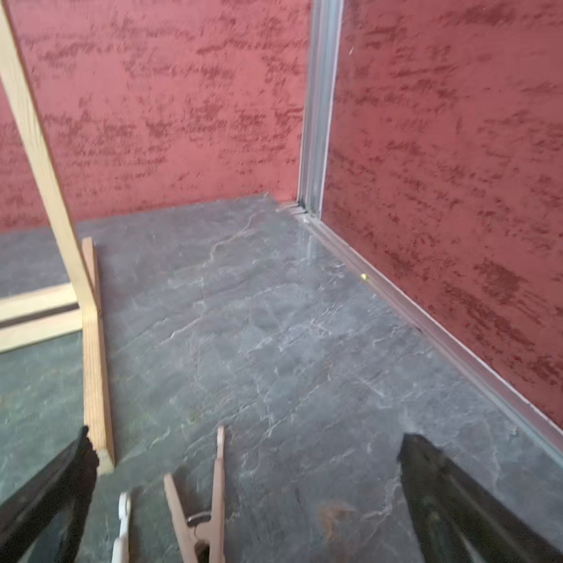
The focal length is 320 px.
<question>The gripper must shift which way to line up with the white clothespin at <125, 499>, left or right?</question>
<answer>Left.</answer>
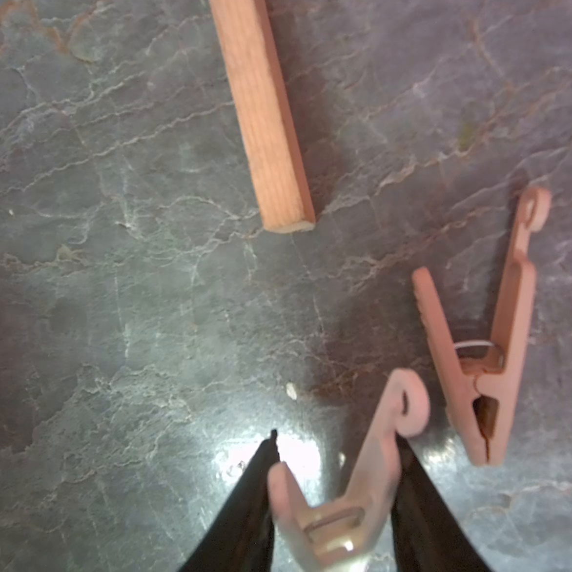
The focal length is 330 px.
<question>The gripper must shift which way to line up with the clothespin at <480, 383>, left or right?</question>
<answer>Right.</answer>
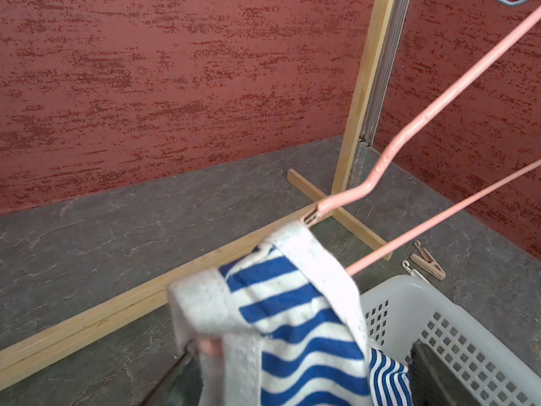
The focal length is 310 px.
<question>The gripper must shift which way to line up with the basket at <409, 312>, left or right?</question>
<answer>Right.</answer>
